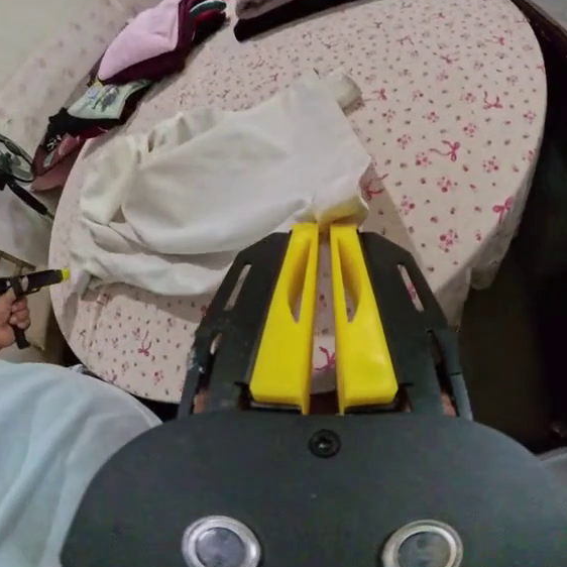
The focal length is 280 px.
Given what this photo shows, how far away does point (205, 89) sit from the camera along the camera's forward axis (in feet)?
1.725

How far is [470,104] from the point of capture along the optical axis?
0.240 meters

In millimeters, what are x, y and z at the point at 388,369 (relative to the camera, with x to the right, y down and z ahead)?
(25, 22, 67)

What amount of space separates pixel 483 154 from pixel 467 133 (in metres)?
0.034

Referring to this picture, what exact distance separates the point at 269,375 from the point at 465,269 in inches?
9.04

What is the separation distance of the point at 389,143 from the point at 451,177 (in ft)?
0.275

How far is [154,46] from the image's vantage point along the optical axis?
56.9 centimetres

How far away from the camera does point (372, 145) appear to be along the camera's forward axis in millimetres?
289

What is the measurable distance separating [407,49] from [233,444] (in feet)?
1.624

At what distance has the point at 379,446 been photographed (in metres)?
0.049

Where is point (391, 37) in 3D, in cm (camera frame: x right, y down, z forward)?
(17.1, -39.7, 32.4)

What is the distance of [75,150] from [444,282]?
1.884 m

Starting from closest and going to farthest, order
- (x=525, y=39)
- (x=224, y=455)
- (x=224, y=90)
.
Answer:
(x=224, y=455) → (x=525, y=39) → (x=224, y=90)

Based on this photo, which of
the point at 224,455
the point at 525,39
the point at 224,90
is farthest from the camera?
the point at 224,90

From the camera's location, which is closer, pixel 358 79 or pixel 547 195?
pixel 358 79

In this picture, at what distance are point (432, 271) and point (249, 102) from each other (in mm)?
414

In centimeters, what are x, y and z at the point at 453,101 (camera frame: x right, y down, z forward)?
(20.4, -21.3, 25.2)

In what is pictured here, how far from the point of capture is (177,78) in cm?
63.8

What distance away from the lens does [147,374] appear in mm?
361

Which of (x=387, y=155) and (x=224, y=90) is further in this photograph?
(x=224, y=90)

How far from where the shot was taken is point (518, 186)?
0.664 ft

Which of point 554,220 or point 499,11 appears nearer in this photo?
point 499,11

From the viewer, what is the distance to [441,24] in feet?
0.937
